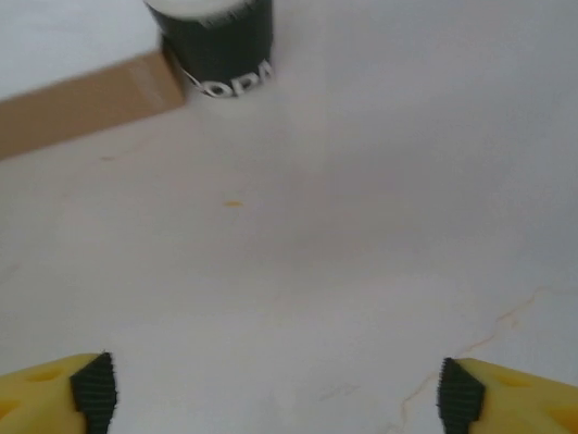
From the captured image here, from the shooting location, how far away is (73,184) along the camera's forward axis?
30.1 centimetres

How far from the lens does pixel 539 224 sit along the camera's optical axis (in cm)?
26.5

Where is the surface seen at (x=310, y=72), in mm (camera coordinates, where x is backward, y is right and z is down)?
(-324, 16, -109)

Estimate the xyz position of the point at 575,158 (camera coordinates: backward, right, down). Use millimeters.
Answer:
(-281, 184, -38)

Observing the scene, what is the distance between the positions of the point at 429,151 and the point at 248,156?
12.3cm

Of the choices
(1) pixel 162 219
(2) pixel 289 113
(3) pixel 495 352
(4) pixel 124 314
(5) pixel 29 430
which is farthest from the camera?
(2) pixel 289 113

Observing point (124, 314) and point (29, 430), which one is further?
point (124, 314)

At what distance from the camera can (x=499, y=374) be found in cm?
8.2

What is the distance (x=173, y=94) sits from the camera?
0.304 metres

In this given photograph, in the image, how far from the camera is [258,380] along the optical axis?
24.0 cm

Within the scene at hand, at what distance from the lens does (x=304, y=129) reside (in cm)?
30.4

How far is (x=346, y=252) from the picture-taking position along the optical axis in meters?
0.267

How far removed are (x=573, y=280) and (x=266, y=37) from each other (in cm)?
23.5

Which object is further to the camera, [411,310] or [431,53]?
[431,53]

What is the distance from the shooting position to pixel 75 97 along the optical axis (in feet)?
0.931

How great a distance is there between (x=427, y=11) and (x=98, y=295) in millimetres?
320

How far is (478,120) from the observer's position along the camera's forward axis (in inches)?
11.69

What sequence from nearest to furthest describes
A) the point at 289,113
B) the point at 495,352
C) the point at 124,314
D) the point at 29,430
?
the point at 29,430 < the point at 495,352 < the point at 124,314 < the point at 289,113

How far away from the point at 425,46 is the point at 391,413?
257mm

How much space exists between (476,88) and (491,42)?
0.145 feet

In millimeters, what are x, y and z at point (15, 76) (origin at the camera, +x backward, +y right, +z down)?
(-282, -186, -95)

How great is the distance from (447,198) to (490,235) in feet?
0.112

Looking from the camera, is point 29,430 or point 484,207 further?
point 484,207
